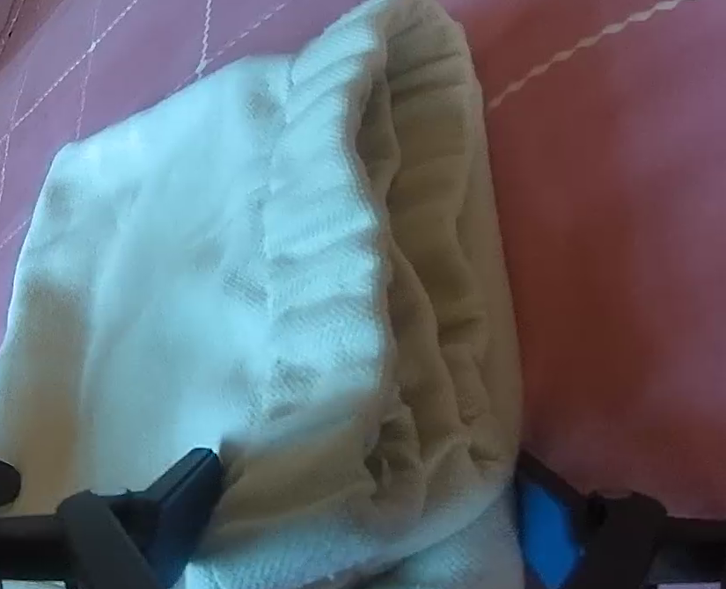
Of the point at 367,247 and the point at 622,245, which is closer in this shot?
the point at 367,247

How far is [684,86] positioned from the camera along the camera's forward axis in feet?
0.513

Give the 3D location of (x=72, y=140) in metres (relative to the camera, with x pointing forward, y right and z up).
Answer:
(0.452, -0.218, 0.117)

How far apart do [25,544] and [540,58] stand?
18.9 centimetres

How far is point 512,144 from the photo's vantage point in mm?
187

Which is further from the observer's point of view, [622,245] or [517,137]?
[517,137]

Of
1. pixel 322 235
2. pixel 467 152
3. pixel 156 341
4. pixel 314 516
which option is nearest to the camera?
pixel 314 516

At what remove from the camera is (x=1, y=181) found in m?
0.546

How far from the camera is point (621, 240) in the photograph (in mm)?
153

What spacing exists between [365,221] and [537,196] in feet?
0.207

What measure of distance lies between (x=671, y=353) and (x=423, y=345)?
5.7 centimetres

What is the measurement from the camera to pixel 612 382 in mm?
141

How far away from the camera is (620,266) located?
150 millimetres

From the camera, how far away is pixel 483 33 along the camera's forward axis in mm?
215

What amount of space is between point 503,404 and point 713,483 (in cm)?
4.8

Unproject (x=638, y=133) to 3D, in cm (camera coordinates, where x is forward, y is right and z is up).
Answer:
(16.1, 7.3, 4.3)

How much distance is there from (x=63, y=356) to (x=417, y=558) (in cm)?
19.3

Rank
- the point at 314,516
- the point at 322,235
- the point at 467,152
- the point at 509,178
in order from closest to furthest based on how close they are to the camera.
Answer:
the point at 314,516
the point at 322,235
the point at 467,152
the point at 509,178

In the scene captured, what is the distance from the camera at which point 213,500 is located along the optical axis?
0.413 feet

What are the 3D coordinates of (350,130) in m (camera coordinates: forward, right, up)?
(0.145, -0.003, 0.037)

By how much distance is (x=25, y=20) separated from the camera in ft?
3.083

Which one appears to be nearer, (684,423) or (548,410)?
(684,423)

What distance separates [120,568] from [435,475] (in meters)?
0.065
